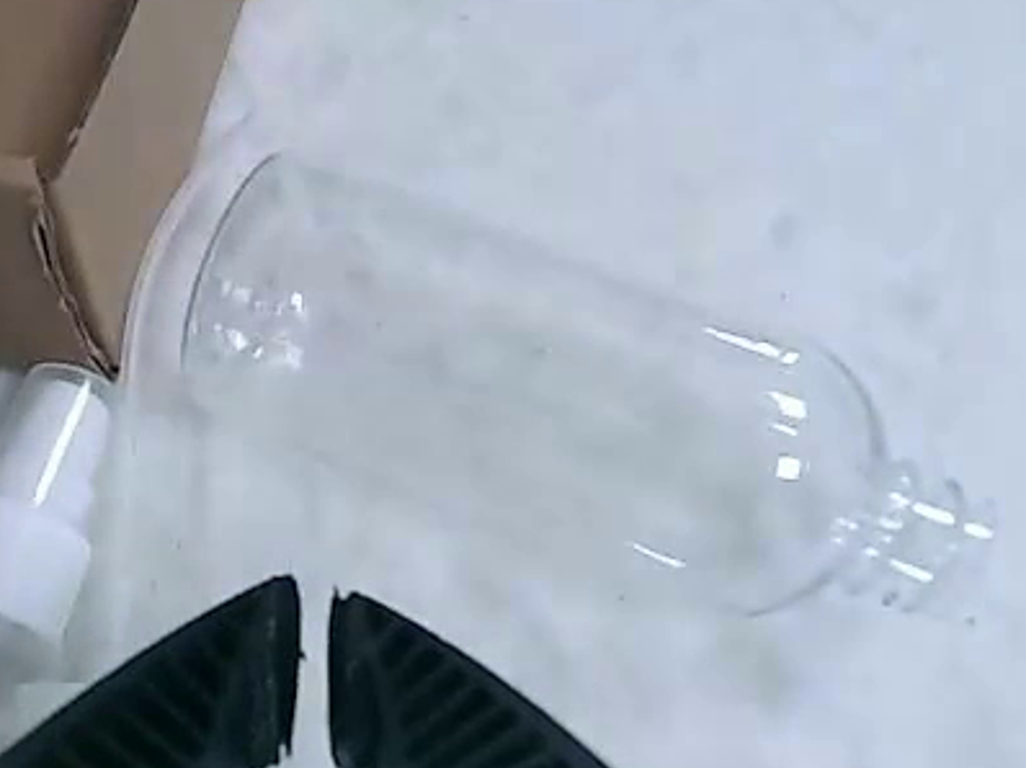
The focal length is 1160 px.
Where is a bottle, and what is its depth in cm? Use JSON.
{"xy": [645, 444], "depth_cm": 19.0}
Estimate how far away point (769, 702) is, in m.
0.173
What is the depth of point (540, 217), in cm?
21.1
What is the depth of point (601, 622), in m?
0.178
